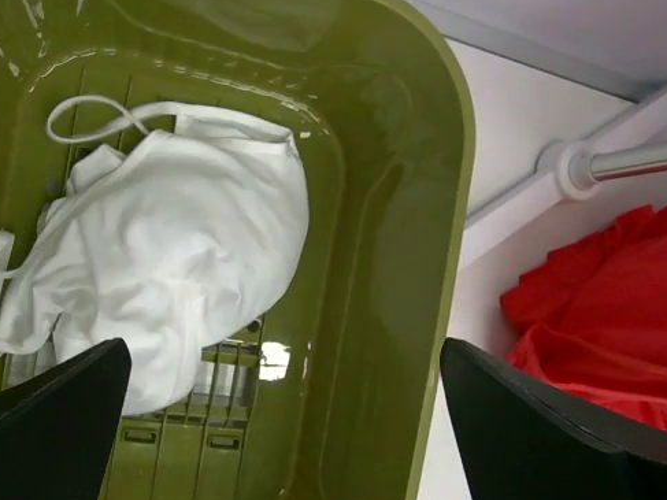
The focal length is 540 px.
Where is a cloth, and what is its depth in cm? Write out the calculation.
Position in the image: (171, 243)
Edges: (48, 208), (277, 299)
Span in pixels = √((277 − 48)² + (299 − 208)²) = 246 px
True span ≈ 16.8 cm
Depth = focal length × true span ÷ span in pixels = 540 × 16.8 ÷ 246 = 36.9 cm
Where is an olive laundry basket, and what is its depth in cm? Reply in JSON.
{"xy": [263, 492], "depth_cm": 42.7}
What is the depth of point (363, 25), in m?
0.29
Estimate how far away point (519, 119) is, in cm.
50.4
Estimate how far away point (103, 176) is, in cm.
35.5
